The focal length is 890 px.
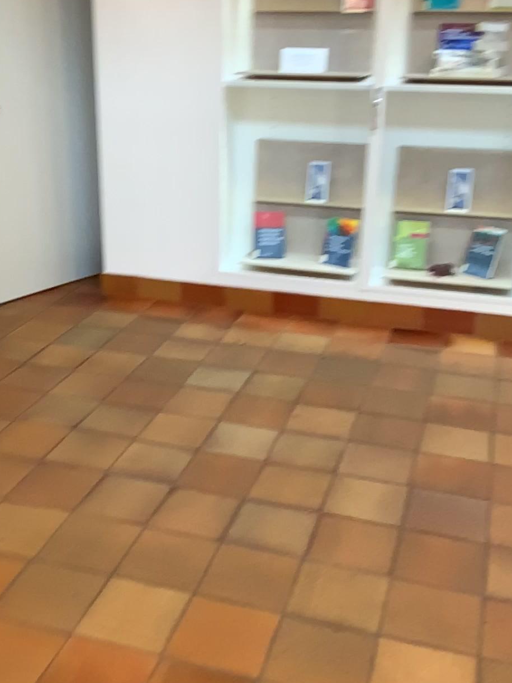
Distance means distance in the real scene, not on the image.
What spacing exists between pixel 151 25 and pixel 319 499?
2.55 meters

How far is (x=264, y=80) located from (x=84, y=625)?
291cm

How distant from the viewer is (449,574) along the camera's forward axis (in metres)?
2.58

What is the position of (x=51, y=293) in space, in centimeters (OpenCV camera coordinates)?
(-109, -25, 466)

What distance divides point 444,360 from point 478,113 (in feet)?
4.18

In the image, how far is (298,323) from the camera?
4325 mm

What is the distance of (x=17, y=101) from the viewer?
4.36 m

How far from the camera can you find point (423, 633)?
7.70 ft

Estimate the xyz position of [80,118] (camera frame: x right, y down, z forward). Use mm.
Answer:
(-951, -1210, 4727)

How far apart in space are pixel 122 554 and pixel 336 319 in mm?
2061

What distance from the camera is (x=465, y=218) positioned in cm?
453

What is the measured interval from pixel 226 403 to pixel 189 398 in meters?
0.15

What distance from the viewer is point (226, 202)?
4.80 meters

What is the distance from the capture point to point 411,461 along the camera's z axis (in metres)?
3.17

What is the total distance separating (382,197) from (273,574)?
2.35 meters

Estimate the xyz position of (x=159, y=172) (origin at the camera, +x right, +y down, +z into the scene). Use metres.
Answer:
(-0.49, -0.87, 4.53)

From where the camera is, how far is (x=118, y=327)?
167 inches

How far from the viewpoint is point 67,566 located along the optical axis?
8.31 feet
